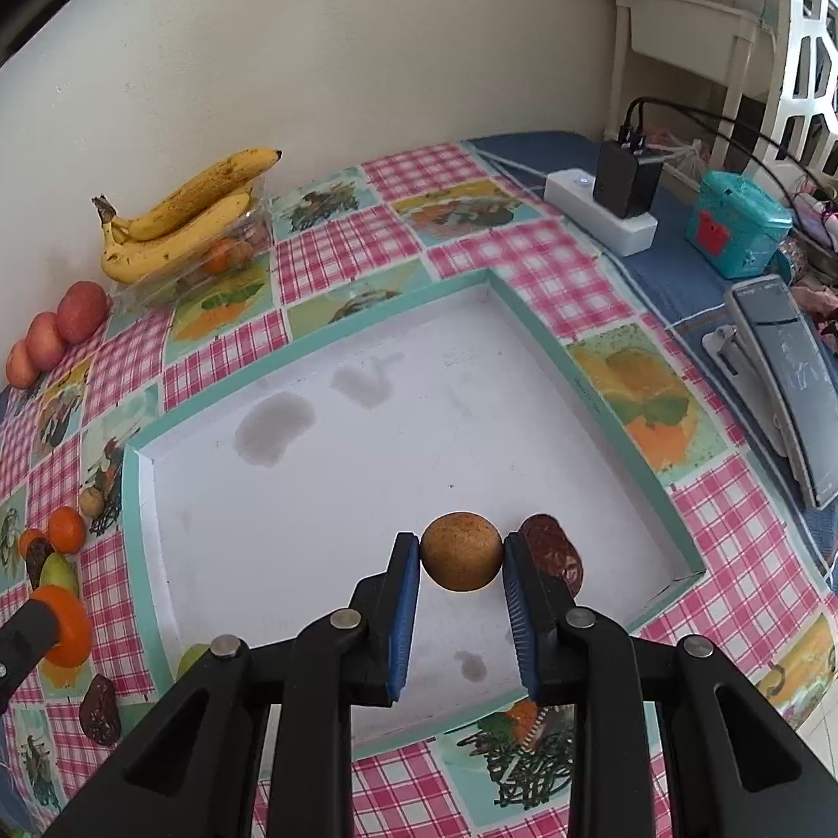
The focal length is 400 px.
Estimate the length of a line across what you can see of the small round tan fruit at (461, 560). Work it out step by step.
Real span ≈ 2.5 cm
Endpoints: (461, 512), (461, 591)
Span in pixels = 591 − 512 = 79 px
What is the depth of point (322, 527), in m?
0.208
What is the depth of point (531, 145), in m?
0.411
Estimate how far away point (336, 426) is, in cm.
23.6
